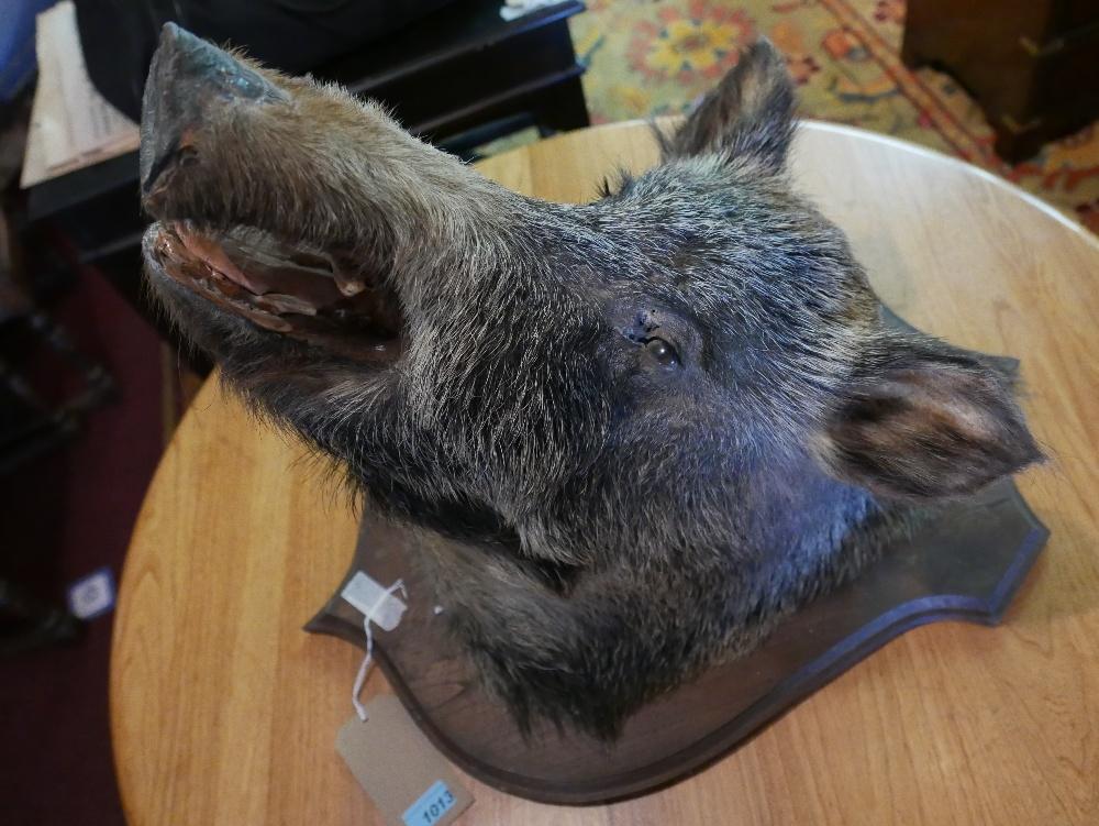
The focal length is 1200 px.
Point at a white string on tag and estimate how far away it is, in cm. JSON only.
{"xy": [370, 646], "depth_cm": 71.9}
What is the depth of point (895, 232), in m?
0.829
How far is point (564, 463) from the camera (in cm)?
52.1
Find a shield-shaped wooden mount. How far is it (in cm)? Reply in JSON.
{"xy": [723, 693], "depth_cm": 66.7}
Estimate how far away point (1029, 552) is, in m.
0.675
